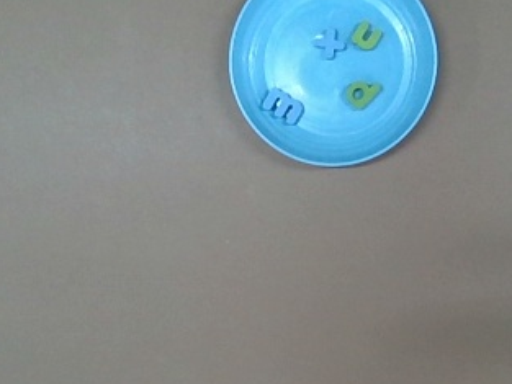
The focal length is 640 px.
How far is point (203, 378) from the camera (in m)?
0.67
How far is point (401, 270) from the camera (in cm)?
65.2
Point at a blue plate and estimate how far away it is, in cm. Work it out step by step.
Pixel: (332, 46)
Edges: (240, 107), (426, 14)
Apparent size = √((426 − 240)² + (107 − 14)²) = 208 px
Real size ≈ 19.8 cm
Depth = focal length × real size ÷ apparent size = 640 × 19.8 ÷ 208 = 60.9 cm
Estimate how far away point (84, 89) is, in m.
0.64
